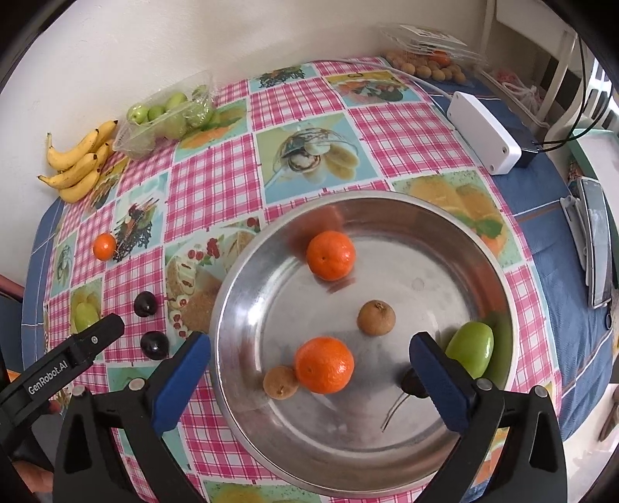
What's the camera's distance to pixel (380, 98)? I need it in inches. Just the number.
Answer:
10.0
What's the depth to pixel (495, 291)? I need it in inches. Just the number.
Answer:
5.6
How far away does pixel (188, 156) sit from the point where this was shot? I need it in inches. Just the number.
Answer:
10.6
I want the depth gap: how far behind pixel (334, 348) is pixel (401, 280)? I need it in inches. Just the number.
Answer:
1.5
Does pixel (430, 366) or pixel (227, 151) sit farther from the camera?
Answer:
pixel (227, 151)
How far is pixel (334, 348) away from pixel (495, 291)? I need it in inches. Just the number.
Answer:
5.2
